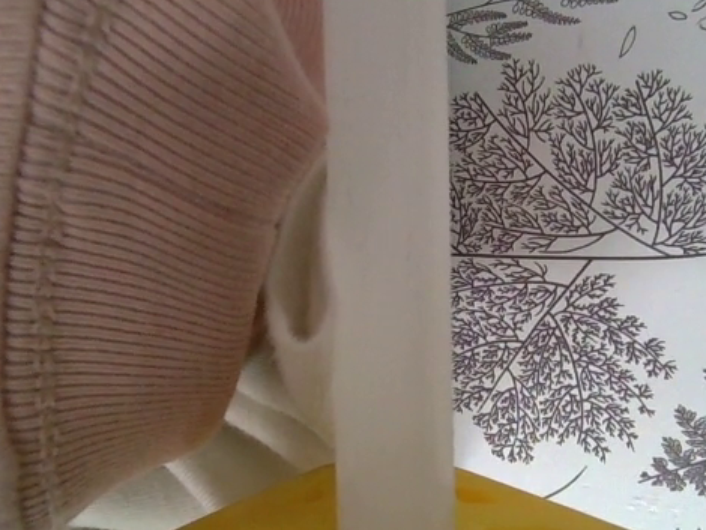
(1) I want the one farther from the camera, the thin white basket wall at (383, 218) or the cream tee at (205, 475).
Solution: The cream tee
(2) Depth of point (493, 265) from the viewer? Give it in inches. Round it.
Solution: 6in
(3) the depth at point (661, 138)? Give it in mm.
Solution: 138mm
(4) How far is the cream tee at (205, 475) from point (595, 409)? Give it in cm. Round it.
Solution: 10cm
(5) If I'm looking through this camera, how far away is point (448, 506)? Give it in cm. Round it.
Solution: 6cm
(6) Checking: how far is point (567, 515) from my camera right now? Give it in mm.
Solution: 70mm
